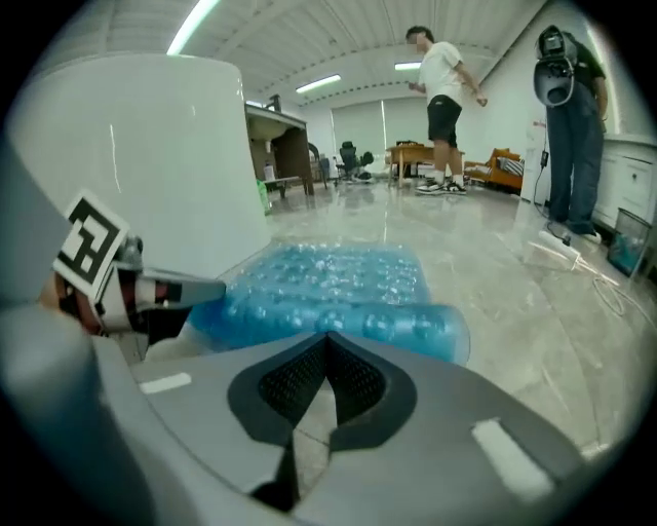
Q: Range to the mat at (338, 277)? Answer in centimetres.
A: 29.6 cm.
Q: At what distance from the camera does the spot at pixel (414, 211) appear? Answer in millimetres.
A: Roughly 672 mm.
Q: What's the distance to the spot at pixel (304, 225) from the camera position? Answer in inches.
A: Close to 25.1 in.
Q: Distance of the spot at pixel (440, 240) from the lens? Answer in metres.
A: I'd estimate 0.383 m.
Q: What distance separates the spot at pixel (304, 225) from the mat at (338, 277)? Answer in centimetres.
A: My estimate is 40.1 cm.
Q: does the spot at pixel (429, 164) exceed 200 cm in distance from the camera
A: Yes
